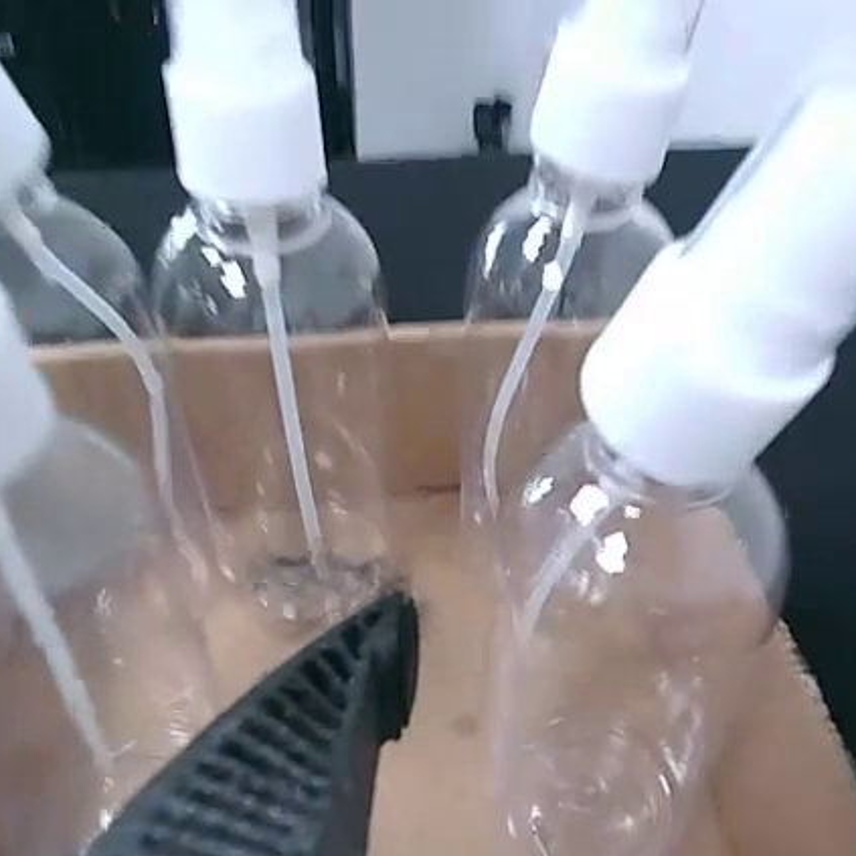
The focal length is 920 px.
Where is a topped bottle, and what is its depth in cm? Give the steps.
Position in the image: (268, 278)
Edges: (173, 340), (379, 278)
Apparent size = sqrt((379 - 173)^2 + (340 - 278)^2) = 215 px
Real size ≈ 3.9 cm
Depth = focal length * real size / apparent size = 920 * 3.9 / 215 = 16.7 cm
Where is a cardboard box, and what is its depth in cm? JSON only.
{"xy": [776, 848], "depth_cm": 17.2}
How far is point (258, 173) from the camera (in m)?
0.150
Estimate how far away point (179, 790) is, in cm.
9.1
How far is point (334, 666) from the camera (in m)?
0.112
